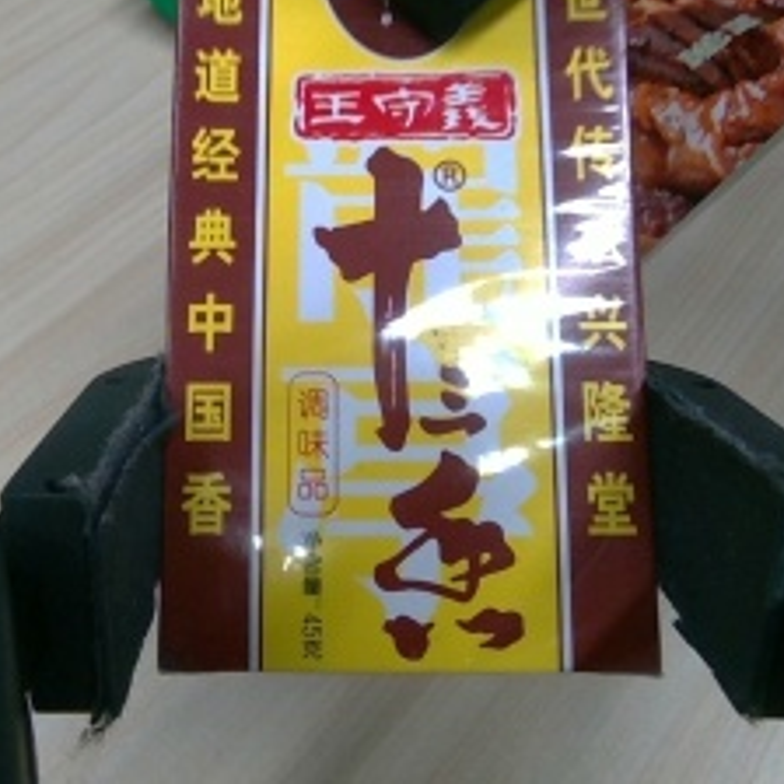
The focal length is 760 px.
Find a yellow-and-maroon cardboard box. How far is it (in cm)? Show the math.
Pixel: (407, 523)
Opposite edges: (409, 29), (409, 670)
Span in the image = 670 - 29 = 641 px
Physical span ≈ 7.9 cm
Distance from the camera = focal length * physical span / span in the image = 760 * 7.9 / 641 = 9.4 cm
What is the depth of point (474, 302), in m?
0.093
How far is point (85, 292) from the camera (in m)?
0.227
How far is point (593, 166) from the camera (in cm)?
9.5
